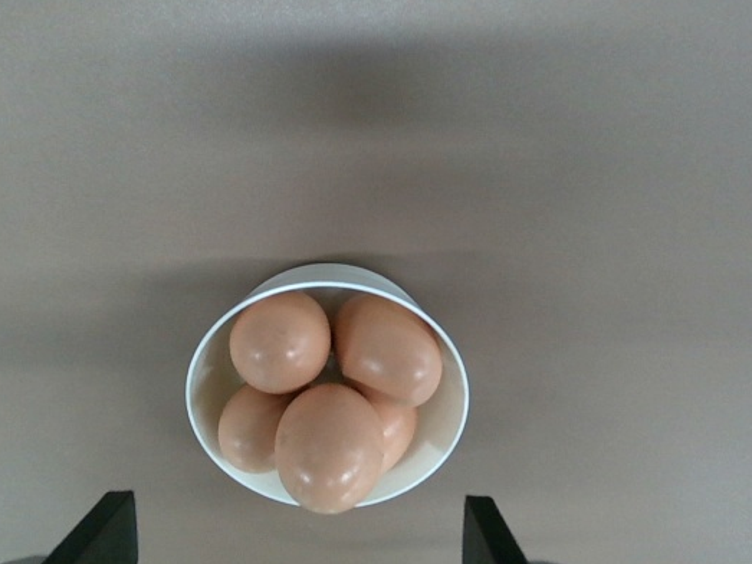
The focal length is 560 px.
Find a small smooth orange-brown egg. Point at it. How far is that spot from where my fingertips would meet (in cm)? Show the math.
Where the fingertips would meet: at (304, 507), depth ~ 16.4 cm
Small smooth orange-brown egg: at (282, 334), depth ~ 21.6 cm
Forward = object depth - fingertip depth = 21.6 - 16.4 = 5.2 cm
Right of the fingertips ~ -1.2 cm
Down from the fingertips ~ -4.8 cm
Total distance = sqrt(forward**2 + right**2 + down**2) = sqrt(5.2**2 + (-1.2)**2 + (-4.8)**2) = 7.2 cm
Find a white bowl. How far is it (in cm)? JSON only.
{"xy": [212, 381], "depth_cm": 24.9}
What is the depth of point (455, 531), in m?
0.34
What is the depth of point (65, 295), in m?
0.26
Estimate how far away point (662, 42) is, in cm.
21.2
